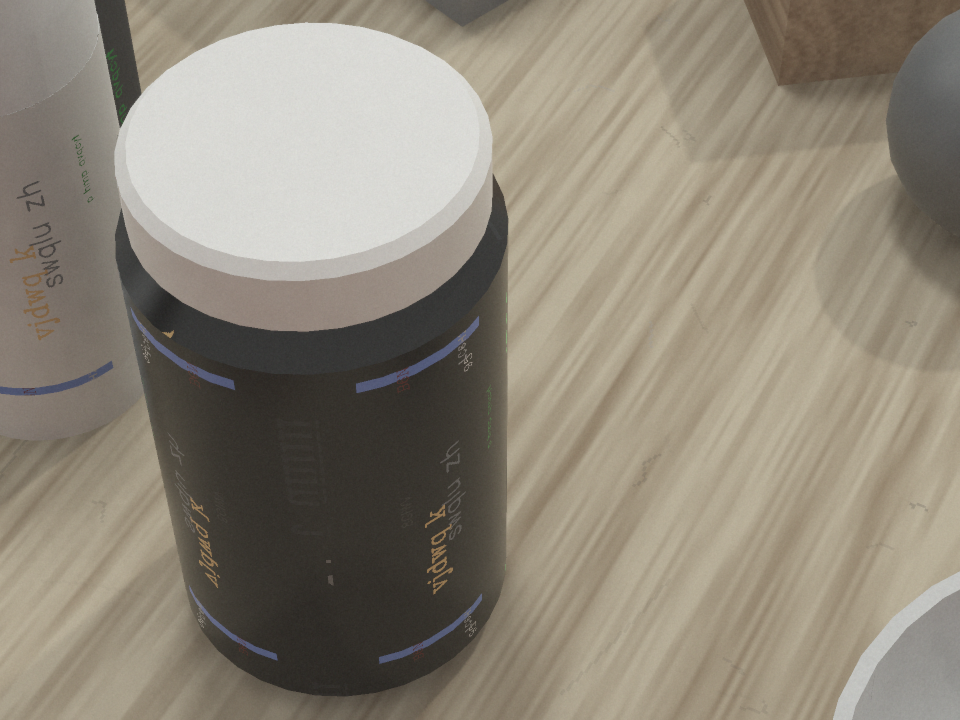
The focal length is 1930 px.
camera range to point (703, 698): 37.1 cm.
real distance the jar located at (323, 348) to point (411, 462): 3.2 cm.
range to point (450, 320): 30.2 cm.
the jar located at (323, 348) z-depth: 29.5 cm.
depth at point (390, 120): 30.4 cm.
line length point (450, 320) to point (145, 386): 5.8 cm.
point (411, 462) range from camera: 31.9 cm.
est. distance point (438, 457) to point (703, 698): 8.5 cm.
